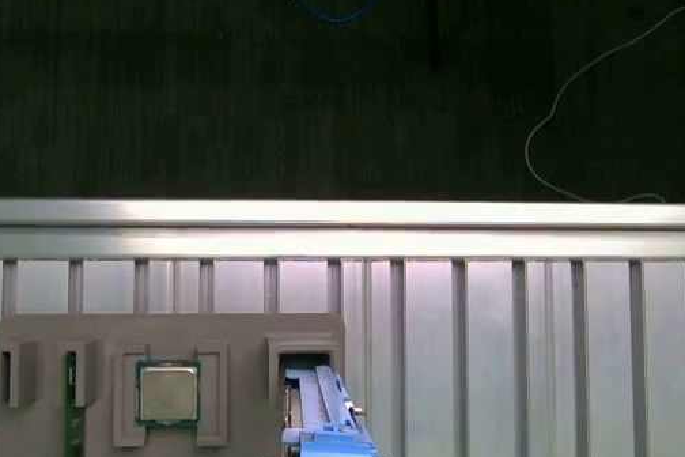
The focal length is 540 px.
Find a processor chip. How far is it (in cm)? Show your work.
Position in the image: (167, 385)
Endpoints: (167, 362), (167, 426)
Apparent span = 426 - 362 = 64 px
True span ≈ 3.7 cm
Depth = focal length * true span / apparent span = 540 * 3.7 / 64 = 31.2 cm
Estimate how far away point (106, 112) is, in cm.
113.7
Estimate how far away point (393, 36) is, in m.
1.20
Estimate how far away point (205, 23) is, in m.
1.17
